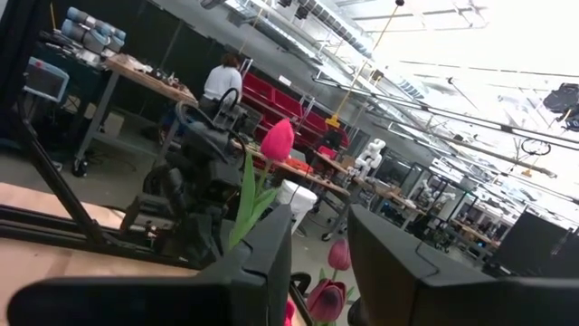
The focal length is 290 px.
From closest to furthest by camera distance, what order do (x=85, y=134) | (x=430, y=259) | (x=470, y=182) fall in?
(x=430, y=259)
(x=85, y=134)
(x=470, y=182)

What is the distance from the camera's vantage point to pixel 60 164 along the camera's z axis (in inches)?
89.05

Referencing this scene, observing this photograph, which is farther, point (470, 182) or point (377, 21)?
point (470, 182)

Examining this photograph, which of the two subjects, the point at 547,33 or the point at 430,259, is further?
the point at 547,33

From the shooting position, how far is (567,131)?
12.054 ft

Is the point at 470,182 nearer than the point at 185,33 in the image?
No

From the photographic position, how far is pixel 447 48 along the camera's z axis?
388.3cm

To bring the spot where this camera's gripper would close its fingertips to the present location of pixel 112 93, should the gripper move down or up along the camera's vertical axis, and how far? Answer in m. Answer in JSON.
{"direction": "up", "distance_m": 0.569}

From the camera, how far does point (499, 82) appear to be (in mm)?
4064

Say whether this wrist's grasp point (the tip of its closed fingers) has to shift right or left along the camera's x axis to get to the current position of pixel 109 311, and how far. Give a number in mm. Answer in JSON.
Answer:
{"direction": "left", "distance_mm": 33}

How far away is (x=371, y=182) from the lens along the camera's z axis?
3.971 metres

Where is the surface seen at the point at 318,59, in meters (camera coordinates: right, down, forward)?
(0.480, -1.804, 5.002)

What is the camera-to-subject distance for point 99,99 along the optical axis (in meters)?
2.249

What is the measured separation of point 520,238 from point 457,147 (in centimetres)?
272.6

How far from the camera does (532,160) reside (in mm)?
4278

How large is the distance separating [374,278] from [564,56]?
4326 millimetres

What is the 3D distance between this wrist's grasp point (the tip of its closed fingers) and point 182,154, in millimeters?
350

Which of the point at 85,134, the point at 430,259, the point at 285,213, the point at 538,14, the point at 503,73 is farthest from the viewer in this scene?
the point at 503,73

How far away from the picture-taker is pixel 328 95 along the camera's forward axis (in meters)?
5.281

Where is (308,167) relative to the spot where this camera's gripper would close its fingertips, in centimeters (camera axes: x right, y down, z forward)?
(22.1, 2.6, 365.1)

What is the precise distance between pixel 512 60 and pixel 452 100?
1459mm

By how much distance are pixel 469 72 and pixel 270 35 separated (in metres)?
3.088

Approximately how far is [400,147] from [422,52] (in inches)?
70.00

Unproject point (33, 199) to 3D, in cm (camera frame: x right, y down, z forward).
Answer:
(-55.3, 7.6, 62.0)

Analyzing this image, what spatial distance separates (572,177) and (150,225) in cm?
520.4

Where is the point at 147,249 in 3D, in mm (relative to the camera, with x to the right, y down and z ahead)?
(-324, 192, 656)

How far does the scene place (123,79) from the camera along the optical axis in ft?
7.551
